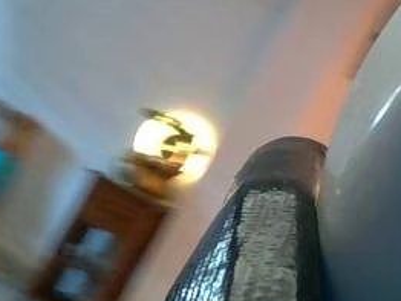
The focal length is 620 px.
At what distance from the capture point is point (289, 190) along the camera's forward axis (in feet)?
0.246

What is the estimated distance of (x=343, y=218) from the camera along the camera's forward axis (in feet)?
0.211

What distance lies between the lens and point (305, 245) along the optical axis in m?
0.068

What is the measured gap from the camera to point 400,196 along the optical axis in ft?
0.197
